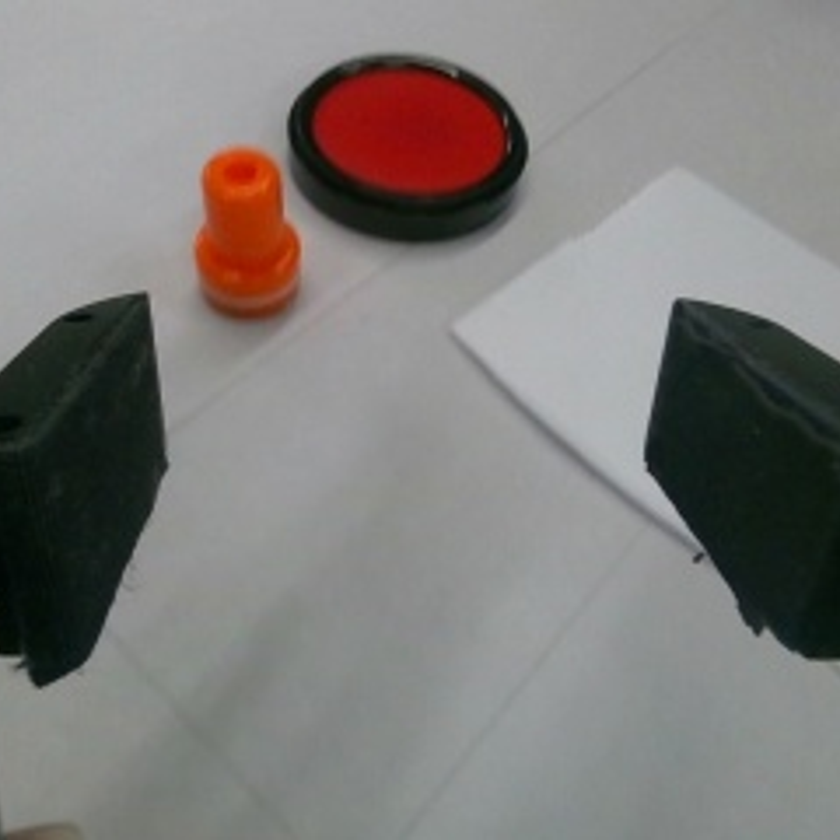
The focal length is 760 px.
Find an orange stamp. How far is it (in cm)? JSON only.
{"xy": [246, 232], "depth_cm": 17.3}
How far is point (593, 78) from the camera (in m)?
0.26
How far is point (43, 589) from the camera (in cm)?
7.8
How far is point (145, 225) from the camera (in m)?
0.20
